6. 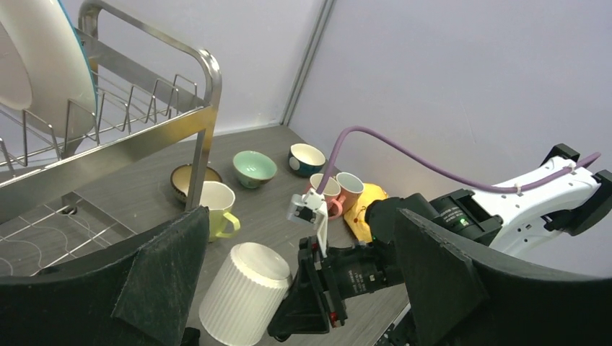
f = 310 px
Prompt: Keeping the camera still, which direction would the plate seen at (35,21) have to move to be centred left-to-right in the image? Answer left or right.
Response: Right

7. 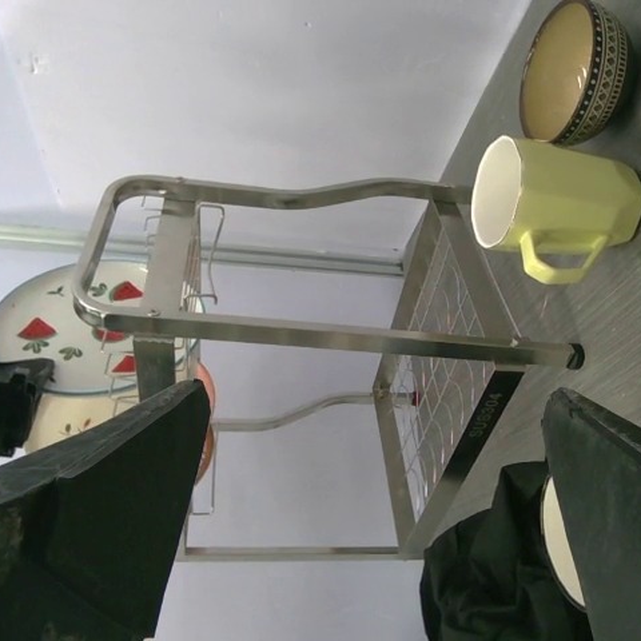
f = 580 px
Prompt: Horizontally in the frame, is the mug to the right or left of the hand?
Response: Right

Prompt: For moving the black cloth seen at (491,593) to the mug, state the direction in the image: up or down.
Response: Up

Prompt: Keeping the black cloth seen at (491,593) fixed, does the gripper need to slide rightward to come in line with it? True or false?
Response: True

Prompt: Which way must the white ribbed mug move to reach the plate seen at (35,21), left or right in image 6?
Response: Left

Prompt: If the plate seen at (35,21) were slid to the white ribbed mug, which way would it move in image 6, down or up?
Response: Down

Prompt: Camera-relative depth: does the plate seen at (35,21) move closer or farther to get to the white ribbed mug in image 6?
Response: Farther

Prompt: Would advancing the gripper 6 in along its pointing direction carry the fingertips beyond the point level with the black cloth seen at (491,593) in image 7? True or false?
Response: True

